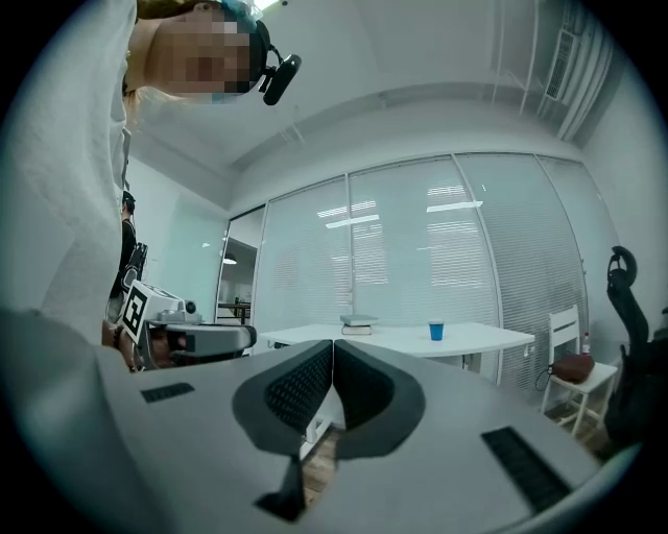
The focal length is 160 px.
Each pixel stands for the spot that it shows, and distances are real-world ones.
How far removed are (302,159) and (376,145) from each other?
0.972 metres

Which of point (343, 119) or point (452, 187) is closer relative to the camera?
point (452, 187)

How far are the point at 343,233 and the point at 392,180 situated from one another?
2.232ft

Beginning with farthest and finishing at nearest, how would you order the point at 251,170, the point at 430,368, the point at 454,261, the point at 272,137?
the point at 251,170
the point at 272,137
the point at 454,261
the point at 430,368

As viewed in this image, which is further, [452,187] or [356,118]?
[356,118]

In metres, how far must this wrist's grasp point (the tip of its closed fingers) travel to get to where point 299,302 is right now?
1.310

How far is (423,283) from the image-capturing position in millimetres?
1019

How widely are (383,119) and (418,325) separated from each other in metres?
2.317

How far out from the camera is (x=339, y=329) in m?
0.979

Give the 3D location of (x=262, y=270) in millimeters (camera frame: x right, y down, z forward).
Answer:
(-738, 114, 1610)

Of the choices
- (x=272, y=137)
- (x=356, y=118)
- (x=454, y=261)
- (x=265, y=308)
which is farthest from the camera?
(x=272, y=137)

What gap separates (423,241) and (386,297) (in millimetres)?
510

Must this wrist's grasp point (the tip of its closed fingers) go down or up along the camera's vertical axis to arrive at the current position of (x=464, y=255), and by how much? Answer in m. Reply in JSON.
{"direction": "up", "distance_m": 0.090}

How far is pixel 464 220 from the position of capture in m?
0.987

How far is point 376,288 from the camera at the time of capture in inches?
44.85

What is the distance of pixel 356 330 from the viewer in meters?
0.791

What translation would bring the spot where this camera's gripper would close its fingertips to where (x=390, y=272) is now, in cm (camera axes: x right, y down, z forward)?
(45.3, 4.1, 102.0)

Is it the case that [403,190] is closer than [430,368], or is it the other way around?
[430,368]

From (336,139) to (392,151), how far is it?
2.637ft

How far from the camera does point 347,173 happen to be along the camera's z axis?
1.497 m

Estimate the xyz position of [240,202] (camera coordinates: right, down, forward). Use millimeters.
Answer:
(-1409, -894, 2176)

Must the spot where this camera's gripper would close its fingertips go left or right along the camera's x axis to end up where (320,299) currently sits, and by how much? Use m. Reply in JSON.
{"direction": "left", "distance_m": 0.077}

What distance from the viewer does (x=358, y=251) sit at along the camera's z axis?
1.266 metres

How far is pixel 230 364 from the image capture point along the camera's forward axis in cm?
6.1

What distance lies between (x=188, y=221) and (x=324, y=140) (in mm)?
2200

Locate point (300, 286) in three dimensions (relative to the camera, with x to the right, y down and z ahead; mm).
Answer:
(-279, 236, 1387)

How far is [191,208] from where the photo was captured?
5.849 feet
